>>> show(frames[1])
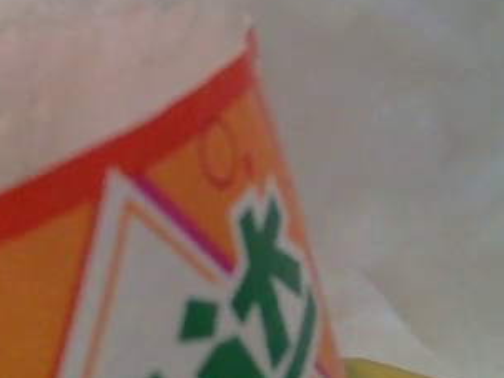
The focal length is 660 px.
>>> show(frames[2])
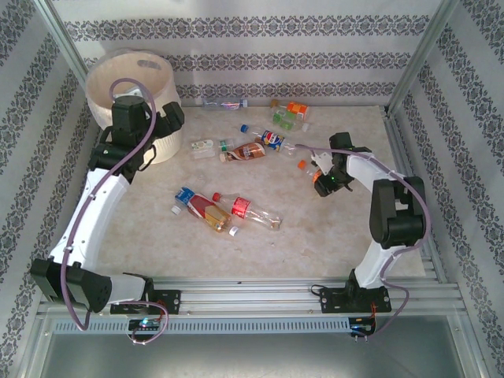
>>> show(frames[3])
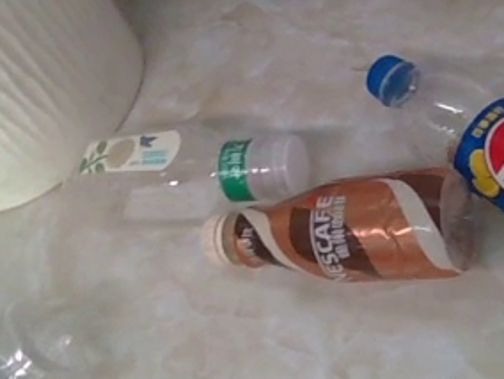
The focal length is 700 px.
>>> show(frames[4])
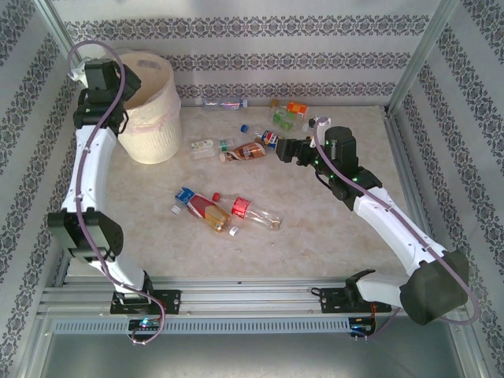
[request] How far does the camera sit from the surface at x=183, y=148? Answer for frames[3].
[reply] 45.3 cm, roughly.
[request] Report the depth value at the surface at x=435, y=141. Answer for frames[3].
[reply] The depth is 44.1 cm.
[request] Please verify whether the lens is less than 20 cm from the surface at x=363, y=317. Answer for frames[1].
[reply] yes
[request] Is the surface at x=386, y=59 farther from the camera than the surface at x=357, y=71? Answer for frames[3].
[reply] no
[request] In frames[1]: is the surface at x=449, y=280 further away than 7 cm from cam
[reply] yes
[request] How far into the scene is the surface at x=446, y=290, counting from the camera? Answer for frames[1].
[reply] Approximately 13.7 cm.
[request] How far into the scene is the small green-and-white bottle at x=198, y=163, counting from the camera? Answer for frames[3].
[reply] The small green-and-white bottle at x=198, y=163 sits about 45.1 cm away.
